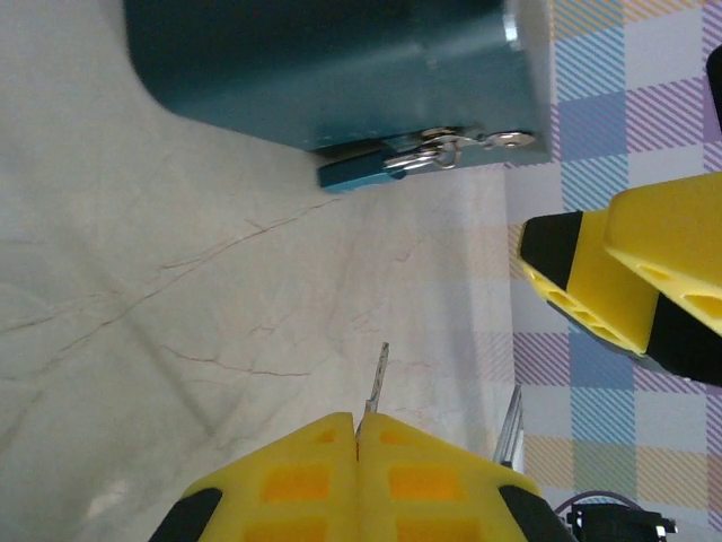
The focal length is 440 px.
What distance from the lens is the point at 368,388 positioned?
0.19m

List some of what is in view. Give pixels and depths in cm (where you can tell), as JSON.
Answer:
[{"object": "dark blue tin box", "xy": [339, 67], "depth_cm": 7.8}, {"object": "small bluish padlock", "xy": [352, 172], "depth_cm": 15.1}, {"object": "key", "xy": [377, 378]}]

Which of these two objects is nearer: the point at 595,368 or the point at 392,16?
the point at 392,16

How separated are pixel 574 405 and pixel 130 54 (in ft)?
2.54

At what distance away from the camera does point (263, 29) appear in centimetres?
7.6

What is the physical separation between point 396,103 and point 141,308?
7.1 centimetres

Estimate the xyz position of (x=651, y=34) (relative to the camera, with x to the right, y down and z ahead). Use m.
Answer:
(0.406, -0.325, 0.599)

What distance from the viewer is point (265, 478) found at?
0.07 m

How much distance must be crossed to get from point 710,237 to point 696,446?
73.8 cm

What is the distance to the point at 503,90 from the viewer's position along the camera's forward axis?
0.303 ft

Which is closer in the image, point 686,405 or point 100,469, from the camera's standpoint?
point 100,469

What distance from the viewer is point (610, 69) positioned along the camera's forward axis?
62.4 cm

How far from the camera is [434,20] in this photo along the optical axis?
0.218 ft

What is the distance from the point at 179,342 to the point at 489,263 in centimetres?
43.0

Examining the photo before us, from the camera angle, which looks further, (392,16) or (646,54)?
(646,54)

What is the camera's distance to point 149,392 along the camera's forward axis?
92mm

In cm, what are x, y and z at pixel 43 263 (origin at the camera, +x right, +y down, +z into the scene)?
(-5.2, -0.1, 7.4)

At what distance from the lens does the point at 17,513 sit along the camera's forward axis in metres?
0.07
